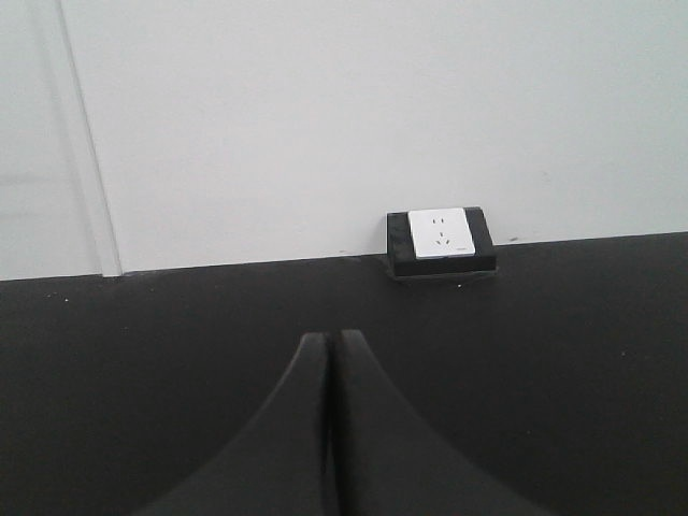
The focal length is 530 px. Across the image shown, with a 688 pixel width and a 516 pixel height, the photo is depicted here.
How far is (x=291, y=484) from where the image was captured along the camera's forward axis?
0.06 m

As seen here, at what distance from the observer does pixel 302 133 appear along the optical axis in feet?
2.52

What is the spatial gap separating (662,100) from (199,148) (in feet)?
2.23

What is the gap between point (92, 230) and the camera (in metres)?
0.80

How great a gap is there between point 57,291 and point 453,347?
576 mm

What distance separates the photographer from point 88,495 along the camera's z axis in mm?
422

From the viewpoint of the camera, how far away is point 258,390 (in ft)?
1.76

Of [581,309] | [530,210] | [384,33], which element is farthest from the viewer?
[530,210]

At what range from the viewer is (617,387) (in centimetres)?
50.3

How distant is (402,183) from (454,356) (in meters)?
0.31

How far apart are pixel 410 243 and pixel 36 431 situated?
0.51 metres

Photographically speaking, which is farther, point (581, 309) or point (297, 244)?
point (297, 244)

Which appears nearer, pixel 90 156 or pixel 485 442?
pixel 485 442

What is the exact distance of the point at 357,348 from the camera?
105 mm

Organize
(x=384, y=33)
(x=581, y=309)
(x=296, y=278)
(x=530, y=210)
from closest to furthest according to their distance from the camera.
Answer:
(x=581, y=309) < (x=384, y=33) < (x=296, y=278) < (x=530, y=210)

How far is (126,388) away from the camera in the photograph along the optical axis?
1.808 feet

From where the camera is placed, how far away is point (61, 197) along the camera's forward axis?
78.5 cm

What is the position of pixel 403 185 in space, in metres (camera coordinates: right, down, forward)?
(0.106, -0.073, 0.802)

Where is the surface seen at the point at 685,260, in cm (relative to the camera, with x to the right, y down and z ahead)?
(49.8, 4.0, 74.9)

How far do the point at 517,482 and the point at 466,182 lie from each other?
0.48m

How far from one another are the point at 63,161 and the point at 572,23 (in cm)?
74.4

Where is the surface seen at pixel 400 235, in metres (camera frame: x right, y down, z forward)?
(0.098, 0.004, 0.776)

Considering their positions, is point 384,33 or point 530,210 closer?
point 384,33
